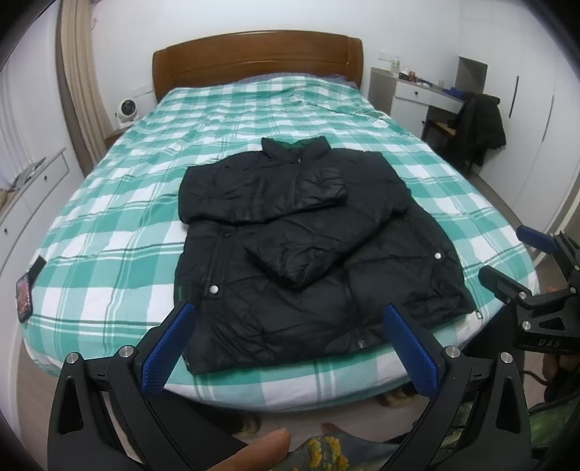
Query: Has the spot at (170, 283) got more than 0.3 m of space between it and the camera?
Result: Yes.
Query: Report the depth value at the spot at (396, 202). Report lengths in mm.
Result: 433 mm.
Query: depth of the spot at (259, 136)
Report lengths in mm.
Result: 824 mm.
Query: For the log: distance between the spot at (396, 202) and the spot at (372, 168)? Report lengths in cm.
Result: 16.0 cm.
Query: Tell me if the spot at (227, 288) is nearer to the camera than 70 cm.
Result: Yes.
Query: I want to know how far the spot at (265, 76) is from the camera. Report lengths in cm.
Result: 140.5 cm.
